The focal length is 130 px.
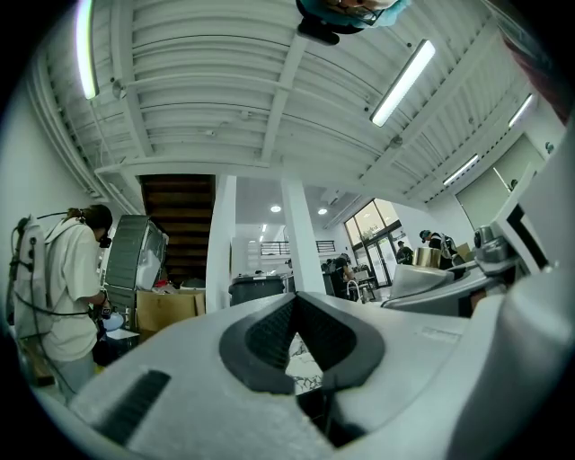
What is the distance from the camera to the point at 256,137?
152.4 cm

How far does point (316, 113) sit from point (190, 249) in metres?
2.937

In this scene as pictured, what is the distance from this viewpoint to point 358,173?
2262 mm

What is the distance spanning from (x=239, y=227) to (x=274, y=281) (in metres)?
4.992

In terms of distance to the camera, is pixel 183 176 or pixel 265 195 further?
pixel 265 195

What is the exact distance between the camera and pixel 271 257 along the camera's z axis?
5720 mm

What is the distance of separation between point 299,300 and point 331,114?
1.974 metres

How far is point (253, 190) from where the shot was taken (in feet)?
16.930

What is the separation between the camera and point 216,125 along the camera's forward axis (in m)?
1.266

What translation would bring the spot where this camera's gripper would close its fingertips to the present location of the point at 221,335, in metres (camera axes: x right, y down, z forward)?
(-0.043, 0.000, -0.057)

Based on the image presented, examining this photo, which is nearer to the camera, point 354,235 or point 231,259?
point 231,259

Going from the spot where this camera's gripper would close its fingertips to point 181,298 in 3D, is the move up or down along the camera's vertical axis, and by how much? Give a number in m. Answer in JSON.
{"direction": "down", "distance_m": 0.478}

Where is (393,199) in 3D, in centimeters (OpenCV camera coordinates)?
(245.2, -70.9, 280.0)

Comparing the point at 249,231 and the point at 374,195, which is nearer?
the point at 374,195

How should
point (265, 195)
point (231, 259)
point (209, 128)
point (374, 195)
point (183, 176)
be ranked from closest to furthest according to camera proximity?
point (209, 128) → point (183, 176) → point (231, 259) → point (374, 195) → point (265, 195)

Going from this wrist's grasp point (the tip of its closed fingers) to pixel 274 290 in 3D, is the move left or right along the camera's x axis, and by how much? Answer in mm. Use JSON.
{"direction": "left", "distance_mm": 189}

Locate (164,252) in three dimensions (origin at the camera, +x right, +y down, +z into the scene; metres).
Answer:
(-1.746, 0.325, 1.469)

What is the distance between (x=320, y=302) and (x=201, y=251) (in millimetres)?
2771

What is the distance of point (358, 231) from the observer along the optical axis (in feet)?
21.367

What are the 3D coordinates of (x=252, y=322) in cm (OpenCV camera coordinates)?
(-2.2, 5.3, 6.6)

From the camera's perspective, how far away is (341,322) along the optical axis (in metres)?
0.064

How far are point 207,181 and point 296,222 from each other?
1472 mm

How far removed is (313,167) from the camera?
2021 millimetres

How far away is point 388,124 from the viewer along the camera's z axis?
1.430 metres

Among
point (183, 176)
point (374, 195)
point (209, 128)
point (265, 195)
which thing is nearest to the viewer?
point (209, 128)

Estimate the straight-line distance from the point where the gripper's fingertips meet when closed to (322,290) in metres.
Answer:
1.216

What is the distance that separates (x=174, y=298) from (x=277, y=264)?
4.763 meters
